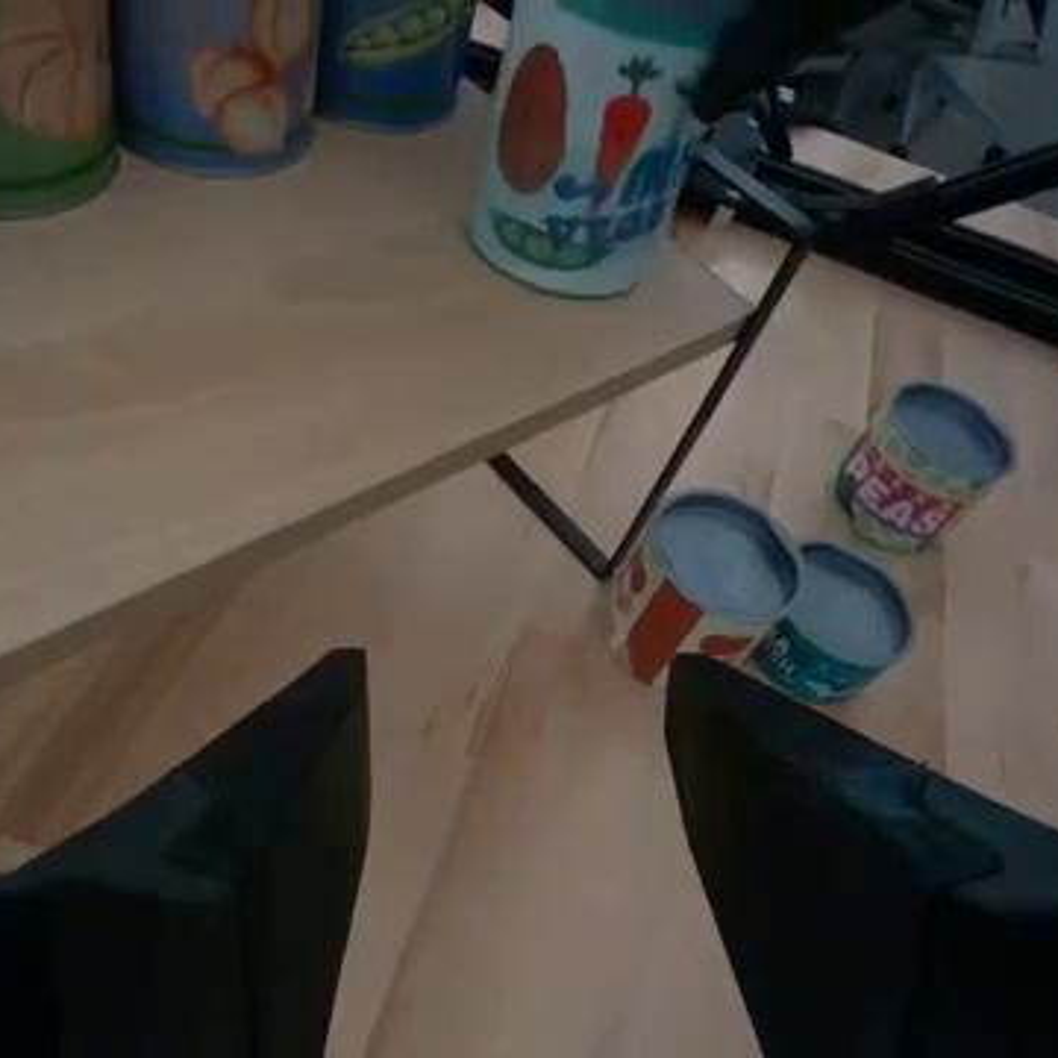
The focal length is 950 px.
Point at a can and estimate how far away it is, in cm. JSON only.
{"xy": [583, 163], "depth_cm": 26.1}
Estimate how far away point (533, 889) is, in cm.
32.7
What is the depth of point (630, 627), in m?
0.382
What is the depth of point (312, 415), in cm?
24.0
